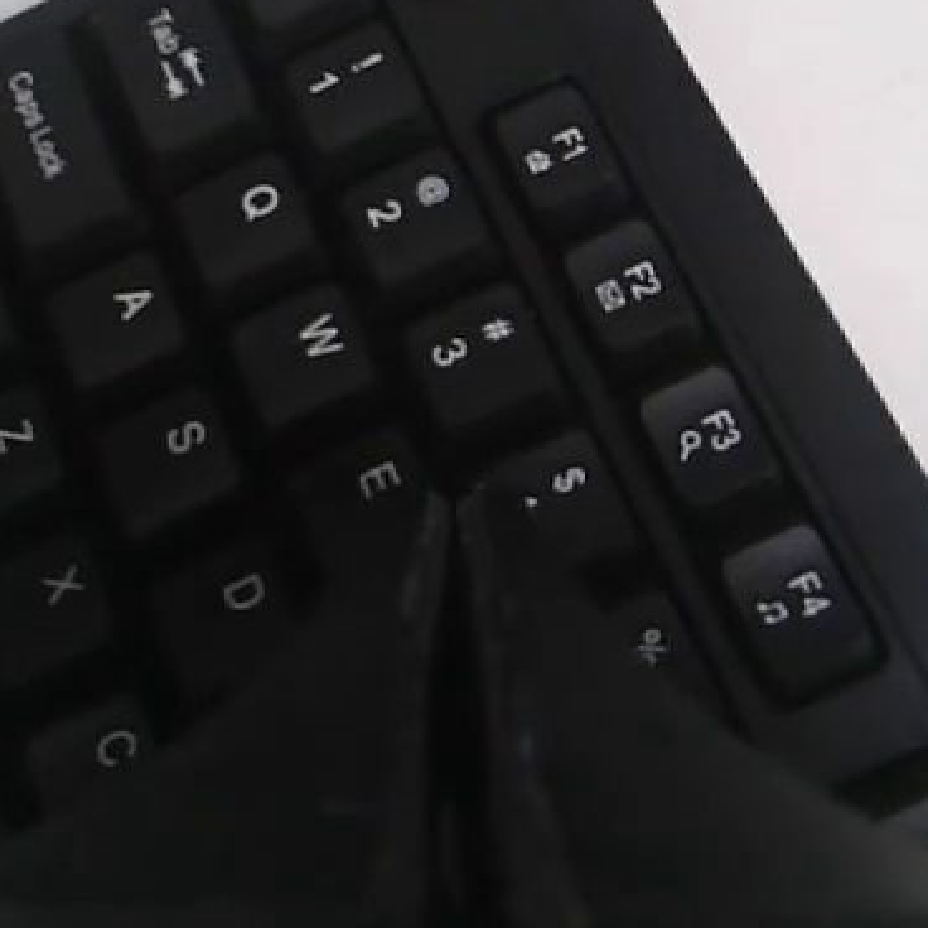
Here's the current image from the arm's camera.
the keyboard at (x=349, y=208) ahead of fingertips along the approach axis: 4.8 cm.
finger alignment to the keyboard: 1.2 cm left and 3.0 cm up.
